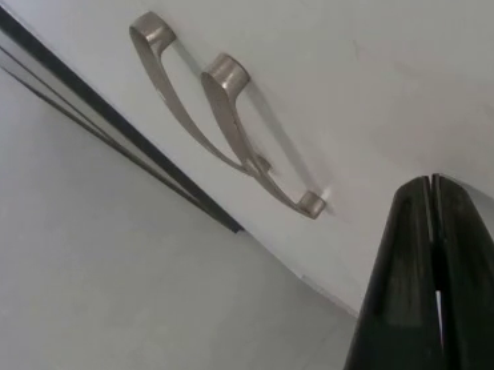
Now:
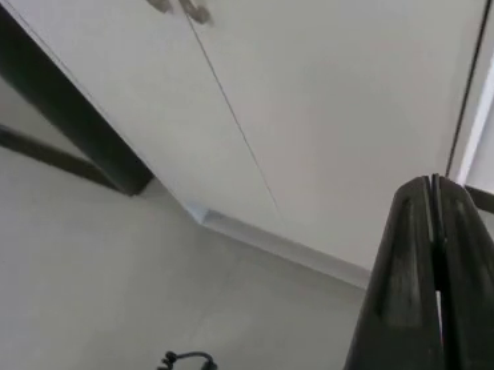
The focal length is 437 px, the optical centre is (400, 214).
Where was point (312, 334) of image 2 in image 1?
out of view
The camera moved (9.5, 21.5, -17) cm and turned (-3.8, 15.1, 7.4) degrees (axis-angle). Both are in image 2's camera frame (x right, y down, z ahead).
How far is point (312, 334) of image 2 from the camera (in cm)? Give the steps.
Same point in image 1: out of view, so can't triangulate
Depth by eye ≈ 97.2 cm
